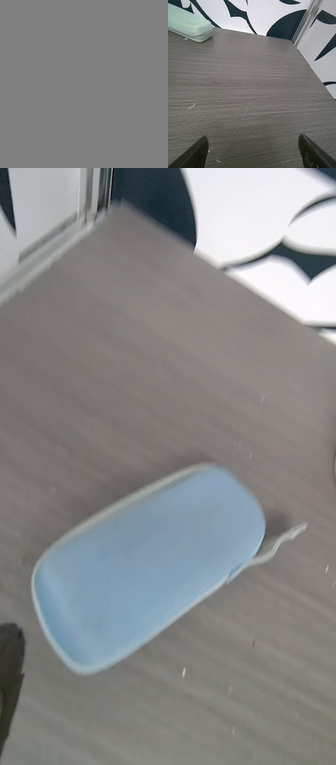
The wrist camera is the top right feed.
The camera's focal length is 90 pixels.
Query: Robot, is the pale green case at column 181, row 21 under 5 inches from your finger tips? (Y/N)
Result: N
